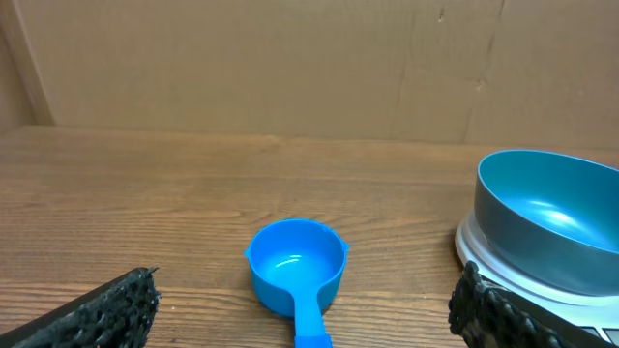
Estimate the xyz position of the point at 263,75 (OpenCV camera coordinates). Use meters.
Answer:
(-0.083, -0.175, 0.555)

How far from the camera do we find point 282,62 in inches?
21.44

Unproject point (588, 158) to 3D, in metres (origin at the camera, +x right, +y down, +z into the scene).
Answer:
(0.522, -0.031, 0.584)

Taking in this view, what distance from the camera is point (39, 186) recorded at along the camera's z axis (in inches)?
16.83

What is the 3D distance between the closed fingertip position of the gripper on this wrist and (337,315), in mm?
203

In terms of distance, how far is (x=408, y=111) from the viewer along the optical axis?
0.591m

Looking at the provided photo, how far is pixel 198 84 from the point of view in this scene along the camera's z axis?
0.562 meters

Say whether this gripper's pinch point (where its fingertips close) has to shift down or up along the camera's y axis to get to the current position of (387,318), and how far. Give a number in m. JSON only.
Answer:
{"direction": "down", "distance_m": 0.093}

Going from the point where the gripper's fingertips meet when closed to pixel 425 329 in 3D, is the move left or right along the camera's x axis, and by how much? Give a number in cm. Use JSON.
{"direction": "right", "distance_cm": 9.9}

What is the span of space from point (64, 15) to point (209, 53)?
0.763 feet

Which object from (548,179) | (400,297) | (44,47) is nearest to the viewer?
(400,297)

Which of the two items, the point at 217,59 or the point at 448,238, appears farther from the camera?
the point at 217,59

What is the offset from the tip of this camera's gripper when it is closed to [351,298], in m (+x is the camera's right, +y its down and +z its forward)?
(0.039, 0.081, 0.197)

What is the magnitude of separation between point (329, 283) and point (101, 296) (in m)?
0.196

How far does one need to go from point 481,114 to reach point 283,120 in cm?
37.6

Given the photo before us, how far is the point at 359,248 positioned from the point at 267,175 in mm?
195

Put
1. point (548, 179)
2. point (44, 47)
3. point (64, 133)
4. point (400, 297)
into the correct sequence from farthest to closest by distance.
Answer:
1. point (64, 133)
2. point (44, 47)
3. point (548, 179)
4. point (400, 297)

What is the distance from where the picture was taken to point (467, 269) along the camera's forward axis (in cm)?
9.6

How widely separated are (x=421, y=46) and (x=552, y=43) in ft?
0.744

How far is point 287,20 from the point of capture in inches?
20.17

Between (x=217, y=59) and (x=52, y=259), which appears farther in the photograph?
(x=217, y=59)

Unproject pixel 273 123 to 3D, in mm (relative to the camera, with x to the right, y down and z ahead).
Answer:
(-71, -98, 601)

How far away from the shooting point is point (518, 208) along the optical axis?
13.94 inches

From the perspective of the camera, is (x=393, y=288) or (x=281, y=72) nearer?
(x=393, y=288)

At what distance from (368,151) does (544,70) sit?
1.129ft

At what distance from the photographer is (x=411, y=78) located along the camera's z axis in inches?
22.11

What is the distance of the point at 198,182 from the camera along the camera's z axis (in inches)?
17.92
